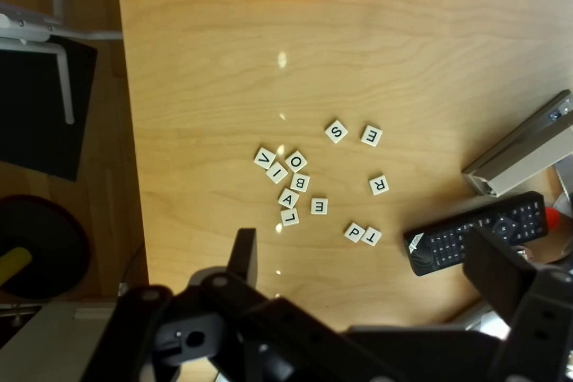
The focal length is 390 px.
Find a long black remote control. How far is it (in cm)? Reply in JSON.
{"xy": [457, 242], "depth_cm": 44.3}
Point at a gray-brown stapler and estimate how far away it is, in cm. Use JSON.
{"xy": [537, 148], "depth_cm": 38.7}
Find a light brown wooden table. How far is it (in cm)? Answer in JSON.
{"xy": [203, 96], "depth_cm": 41.0}
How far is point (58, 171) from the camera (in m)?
1.22
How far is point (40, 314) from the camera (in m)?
1.24
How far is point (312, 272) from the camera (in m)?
0.48
